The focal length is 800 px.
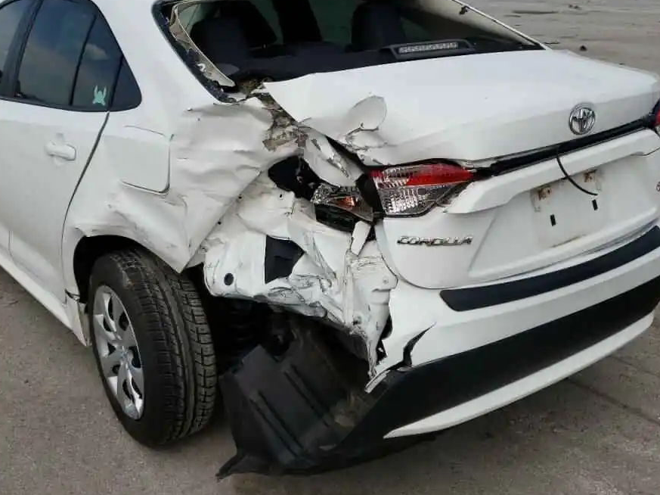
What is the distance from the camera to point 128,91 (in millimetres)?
2827

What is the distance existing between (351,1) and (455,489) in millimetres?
2122

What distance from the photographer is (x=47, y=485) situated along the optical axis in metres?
2.89

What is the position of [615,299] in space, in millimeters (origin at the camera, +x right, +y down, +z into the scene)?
(947, 172, 2702)

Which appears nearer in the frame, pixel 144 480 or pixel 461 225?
pixel 461 225

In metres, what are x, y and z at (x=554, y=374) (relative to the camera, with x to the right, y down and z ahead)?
(0.72, 0.41, 2.62)

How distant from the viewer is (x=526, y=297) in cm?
242

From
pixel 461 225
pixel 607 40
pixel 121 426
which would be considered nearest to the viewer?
pixel 461 225

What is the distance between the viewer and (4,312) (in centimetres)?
431

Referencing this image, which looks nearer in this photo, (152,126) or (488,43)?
(152,126)

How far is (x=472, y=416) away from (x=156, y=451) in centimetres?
130

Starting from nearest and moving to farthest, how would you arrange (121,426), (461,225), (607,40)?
(461,225), (121,426), (607,40)

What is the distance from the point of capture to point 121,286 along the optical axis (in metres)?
2.84

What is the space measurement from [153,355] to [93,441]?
65 centimetres

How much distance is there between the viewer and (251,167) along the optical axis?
2449 millimetres

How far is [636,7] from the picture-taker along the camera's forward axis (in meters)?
21.7

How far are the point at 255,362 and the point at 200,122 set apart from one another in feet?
2.58

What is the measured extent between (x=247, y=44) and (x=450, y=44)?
830 millimetres

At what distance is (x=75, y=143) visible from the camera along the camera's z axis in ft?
9.91

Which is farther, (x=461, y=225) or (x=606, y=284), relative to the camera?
(x=606, y=284)

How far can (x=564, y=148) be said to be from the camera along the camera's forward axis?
8.09 feet

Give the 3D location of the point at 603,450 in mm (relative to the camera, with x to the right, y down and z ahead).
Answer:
(1024, 761, 3055)

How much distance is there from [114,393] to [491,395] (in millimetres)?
1512
